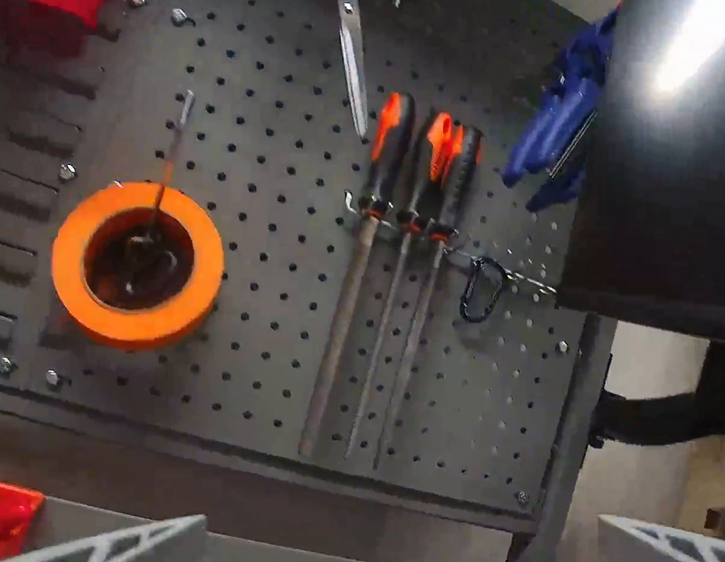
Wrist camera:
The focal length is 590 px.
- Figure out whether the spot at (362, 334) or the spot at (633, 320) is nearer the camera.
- Should be the spot at (633, 320).
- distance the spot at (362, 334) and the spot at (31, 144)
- They're about 11.7 in apart.
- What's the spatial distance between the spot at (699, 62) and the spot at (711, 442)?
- approx 21.6 in
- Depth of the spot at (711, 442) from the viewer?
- Maybe 27.4 in.
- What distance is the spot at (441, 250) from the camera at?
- 19.7 in or so.
